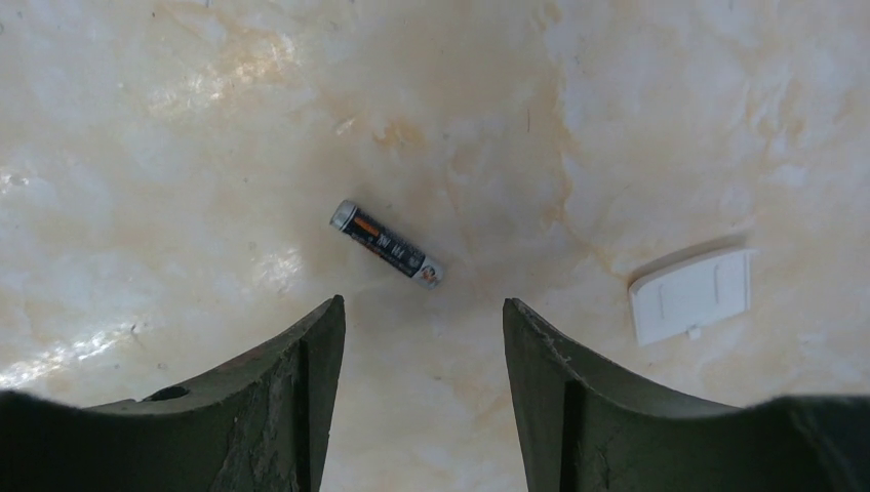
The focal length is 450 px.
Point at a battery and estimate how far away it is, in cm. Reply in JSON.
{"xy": [352, 220], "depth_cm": 14.7}
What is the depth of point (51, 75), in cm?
12.6
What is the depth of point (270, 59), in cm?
13.0
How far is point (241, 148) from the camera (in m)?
0.14
